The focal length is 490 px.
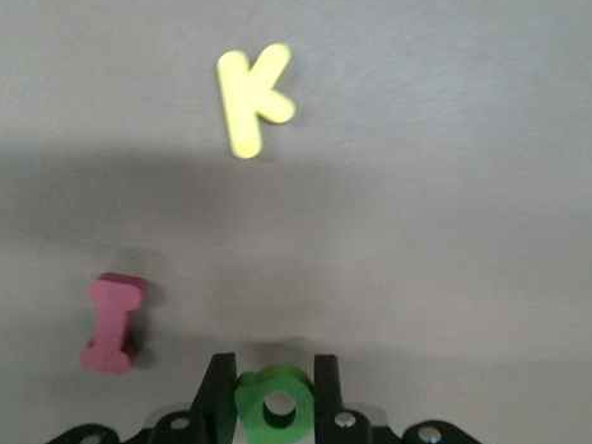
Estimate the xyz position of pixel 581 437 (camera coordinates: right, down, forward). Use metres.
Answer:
(0.112, 0.085, 0.193)

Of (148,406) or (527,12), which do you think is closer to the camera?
(527,12)

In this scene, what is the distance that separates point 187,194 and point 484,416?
143mm

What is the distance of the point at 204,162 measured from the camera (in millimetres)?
172

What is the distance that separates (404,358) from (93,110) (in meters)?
0.144

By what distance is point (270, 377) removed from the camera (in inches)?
5.91

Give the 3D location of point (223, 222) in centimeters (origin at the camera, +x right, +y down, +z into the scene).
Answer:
(-2.6, 0.0, 17.7)

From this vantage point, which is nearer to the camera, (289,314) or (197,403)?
(197,403)

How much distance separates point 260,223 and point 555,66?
118 mm

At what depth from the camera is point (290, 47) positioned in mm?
165

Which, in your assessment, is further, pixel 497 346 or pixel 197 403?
pixel 497 346

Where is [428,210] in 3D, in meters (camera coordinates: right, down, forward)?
(0.048, -0.004, 0.178)

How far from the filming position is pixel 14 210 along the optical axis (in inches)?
6.82

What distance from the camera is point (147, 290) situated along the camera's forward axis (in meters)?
0.181

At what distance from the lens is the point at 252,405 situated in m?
0.150

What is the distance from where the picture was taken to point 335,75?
168 mm

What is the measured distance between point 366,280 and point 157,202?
81 mm

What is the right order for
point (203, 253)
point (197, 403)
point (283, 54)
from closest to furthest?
point (197, 403) → point (283, 54) → point (203, 253)

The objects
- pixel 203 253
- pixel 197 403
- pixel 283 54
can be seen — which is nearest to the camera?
pixel 197 403

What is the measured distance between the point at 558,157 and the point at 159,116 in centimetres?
14.1

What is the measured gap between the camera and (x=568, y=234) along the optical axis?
178 millimetres

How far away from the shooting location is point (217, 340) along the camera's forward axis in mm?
186

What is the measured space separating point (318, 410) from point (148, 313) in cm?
8.2
